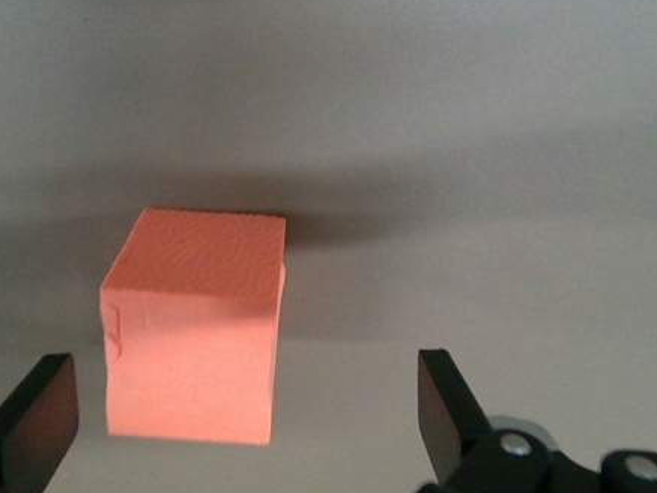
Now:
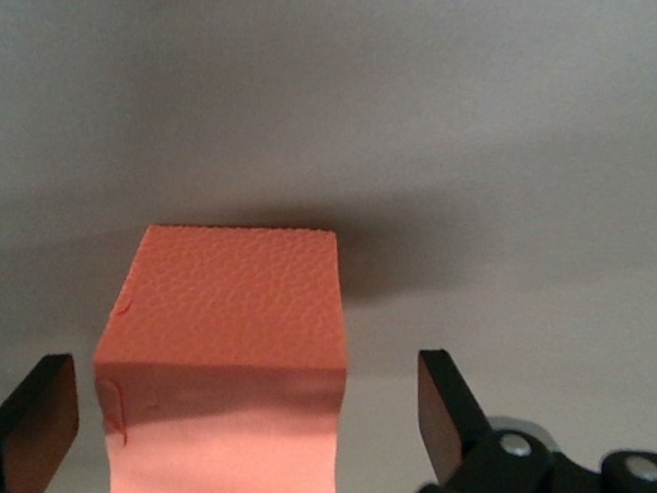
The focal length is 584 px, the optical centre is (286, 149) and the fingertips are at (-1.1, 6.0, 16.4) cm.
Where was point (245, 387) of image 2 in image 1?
[207, 313]
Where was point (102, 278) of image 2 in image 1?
[107, 244]
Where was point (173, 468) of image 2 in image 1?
[153, 377]
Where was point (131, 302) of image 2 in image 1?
[129, 256]
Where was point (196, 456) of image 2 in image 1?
[169, 368]
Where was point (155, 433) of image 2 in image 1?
[142, 346]
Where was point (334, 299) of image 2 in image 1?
[277, 261]
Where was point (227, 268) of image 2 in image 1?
[201, 238]
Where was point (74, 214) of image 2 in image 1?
[87, 194]
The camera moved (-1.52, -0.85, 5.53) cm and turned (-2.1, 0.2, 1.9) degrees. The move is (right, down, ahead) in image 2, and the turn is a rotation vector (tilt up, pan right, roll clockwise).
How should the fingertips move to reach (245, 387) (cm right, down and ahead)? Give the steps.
Same point in image 1: (207, 313)
Lens distortion: small
Corrected for the turn = (207, 313) rotated by (2.1, -0.2, -1.9) degrees = (211, 293)
Shift in y = 293 - 387 = -94 px
Pixels from centre = 293 - 149 = 144 px
Depth = (focal length * move down - pixels from centre * move ahead) / shift = (584 * (-0.85) - 144 * 5.53) / (-94) = (-496.4 - 796.32) / (-94) = -1292.72 / (-94) = 13.8 cm
Right of the camera = (x - centre x) * depth / focal length = (245 - 286) * 13.8 / 584 = -1.0 cm
Down from the camera = (y - centre y) * depth / focal length = (387 - 149) * 13.8 / 584 = 5.6 cm
Offset = (right, down, depth) - fingertips = (-1.0, 5.6, 13.8) - (-1.1, 6.0, 16.4) = (0.1, -0.4, -2.6) cm
Would the fingertips close on that exact spot? maybe
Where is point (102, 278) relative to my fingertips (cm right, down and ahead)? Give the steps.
Same point in image 1: (107, 244)
Lens distortion: small
Corrected for the turn = (107, 244) rotated by (2.1, -0.2, -1.9) degrees = (109, 228)
Shift in y = 228 - 278 = -50 px
Pixels from centre = 228 - 149 = 79 px
Depth = (focal length * move down - pixels from centre * move ahead) / shift = (584 * (-0.85) - 79 * 5.53) / (-50) = (-496.4 - 436.87) / (-50) = -933.27 / (-50) = 18.7 cm
Right of the camera = (x - centre x) * depth / focal length = (102 - 286) * 18.7 / 584 = -5.9 cm
Down from the camera = (y - centre y) * depth / focal length = (278 - 149) * 18.7 / 584 = 4.1 cm
Offset = (right, down, depth) - fingertips = (-5.9, 4.1, 18.7) - (-1.1, 6.0, 16.4) = (-4.8, -1.9, 2.3) cm
Would the fingertips close on that exact spot? no
